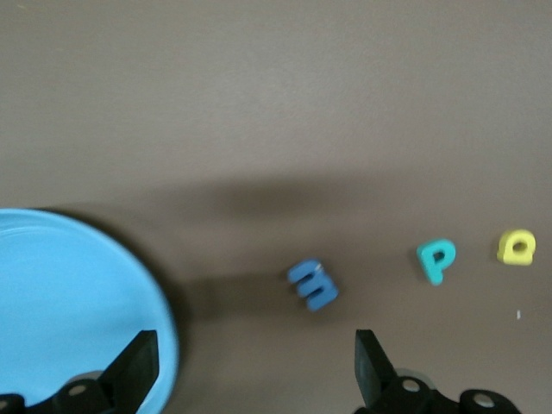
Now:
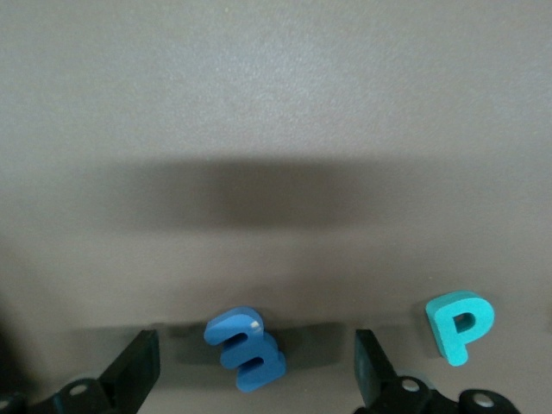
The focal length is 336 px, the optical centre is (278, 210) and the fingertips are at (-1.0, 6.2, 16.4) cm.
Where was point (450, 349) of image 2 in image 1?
[432, 274]
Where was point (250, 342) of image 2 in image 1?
[315, 278]
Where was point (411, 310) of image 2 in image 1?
[407, 252]
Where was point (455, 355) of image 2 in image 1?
[435, 277]
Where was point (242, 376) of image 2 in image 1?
[310, 301]
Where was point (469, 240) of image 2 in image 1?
[437, 208]
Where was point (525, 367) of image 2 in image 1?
[477, 282]
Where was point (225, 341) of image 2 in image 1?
[300, 279]
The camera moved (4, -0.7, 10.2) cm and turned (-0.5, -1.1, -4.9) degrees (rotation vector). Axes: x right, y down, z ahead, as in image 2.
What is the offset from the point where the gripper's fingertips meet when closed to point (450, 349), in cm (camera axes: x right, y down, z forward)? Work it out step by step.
Same point in image 1: (432, 274)
Lens distortion: small
Without the rotation = (432, 274) rotated by (0.5, 1.1, 4.9) degrees = (434, 285)
Shift in y = 285 - 349 = -64 px
Pixels from centre = 285 - 210 = 75 px
Depth = (focal length * move down - pixels from centre * move ahead) / shift = (336 * (-0.7) - 75 * 10.2) / (-64) = (-235.2 - 765) / (-64) = -1000.2 / (-64) = 15.6 cm
Right of the camera = (x - centre x) * depth / focal length = (450 - 278) * 15.6 / 336 = 8.0 cm
Down from the camera = (y - centre y) * depth / focal length = (349 - 210) * 15.6 / 336 = 6.5 cm
From the fingertips = (right, down, depth) - fingertips = (8.0, 6.5, 15.6) - (-1.0, 6.2, 16.4) = (9.0, 0.3, -0.8) cm
If I closed now, would that point be between the fingertips? no
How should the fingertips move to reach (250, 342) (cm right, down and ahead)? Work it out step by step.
Same point in image 1: (315, 278)
Lens distortion: small
Without the rotation = (315, 278) rotated by (0.5, 1.1, 4.9) degrees = (316, 278)
Shift in x = 316 - 250 = 66 px
Pixels from centre = 316 - 278 = 38 px
Depth = (focal length * move right - pixels from centre * move ahead) / shift = (336 * 4 - 38 * 10.2) / 66 = (1344 - 387.6) / 66 = 956.4 / 66 = 14.5 cm
Right of the camera = (x - centre x) * depth / focal length = (250 - 278) * 14.5 / 336 = -1.2 cm
Down from the camera = (y - centre y) * depth / focal length = (342 - 210) * 14.5 / 336 = 5.7 cm
From the fingertips = (right, down, depth) - fingertips = (-1.2, 5.7, 14.5) - (-1.0, 6.2, 16.4) = (-0.2, -0.5, -1.9) cm
If I closed now, would that point be between the fingertips? yes
